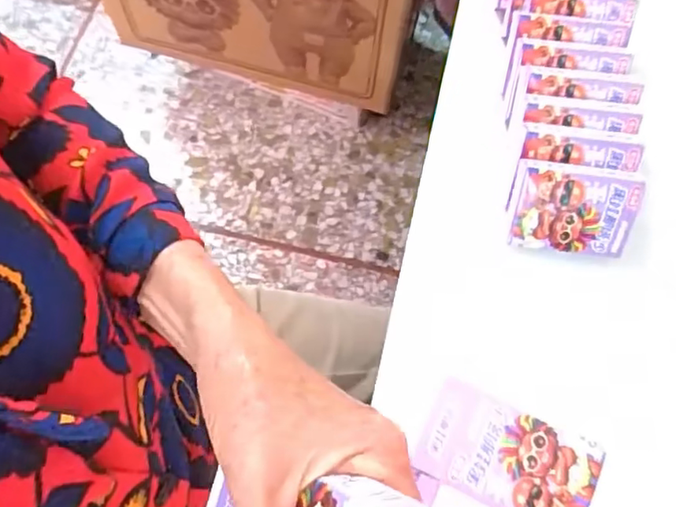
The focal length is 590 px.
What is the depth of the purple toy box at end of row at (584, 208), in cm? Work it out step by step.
Endpoints: (509, 201), (635, 217)
Actual size ≈ 9.7 cm
Size in the image = √((635 - 509)² + (217 - 201)²) = 127 px
Depth = focal length × actual size / size in the image = 590 × 9.7 / 127 = 45.1 cm
